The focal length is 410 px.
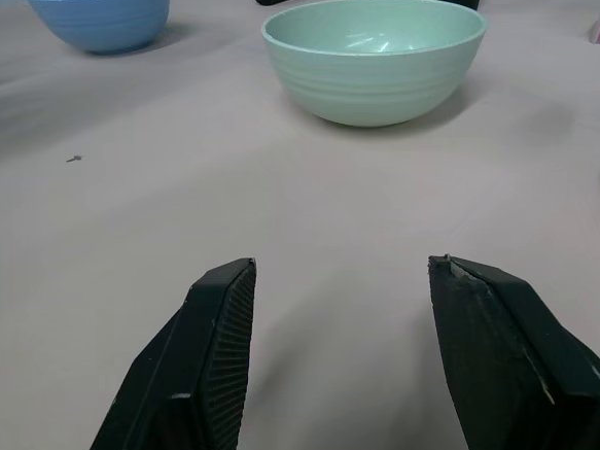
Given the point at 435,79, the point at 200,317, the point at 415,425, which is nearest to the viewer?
the point at 200,317

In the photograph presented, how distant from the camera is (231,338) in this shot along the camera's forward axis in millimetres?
74

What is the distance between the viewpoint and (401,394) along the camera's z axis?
0.377 feet

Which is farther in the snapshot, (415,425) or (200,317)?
(415,425)

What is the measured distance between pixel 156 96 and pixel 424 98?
8.10 inches

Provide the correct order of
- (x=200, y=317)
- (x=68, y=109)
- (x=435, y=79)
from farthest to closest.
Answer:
(x=68, y=109) → (x=435, y=79) → (x=200, y=317)

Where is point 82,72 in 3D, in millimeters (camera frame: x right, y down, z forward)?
(-200, -141, 375)

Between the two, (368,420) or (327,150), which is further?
(327,150)

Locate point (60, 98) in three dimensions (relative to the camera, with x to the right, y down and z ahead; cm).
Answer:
(-19.3, -10.2, 32.8)

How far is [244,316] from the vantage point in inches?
3.37

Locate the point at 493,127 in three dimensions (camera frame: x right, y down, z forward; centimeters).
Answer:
(11.7, -5.9, 24.2)

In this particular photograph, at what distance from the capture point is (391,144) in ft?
0.764

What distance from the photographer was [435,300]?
0.103 meters

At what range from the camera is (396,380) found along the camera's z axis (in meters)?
0.118

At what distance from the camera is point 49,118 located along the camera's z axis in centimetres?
29.9

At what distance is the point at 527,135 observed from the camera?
233mm

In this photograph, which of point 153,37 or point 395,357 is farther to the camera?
point 153,37

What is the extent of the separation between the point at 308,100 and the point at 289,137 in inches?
0.99

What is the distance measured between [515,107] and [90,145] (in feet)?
0.903

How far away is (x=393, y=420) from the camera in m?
0.110

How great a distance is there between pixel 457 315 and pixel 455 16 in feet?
0.826
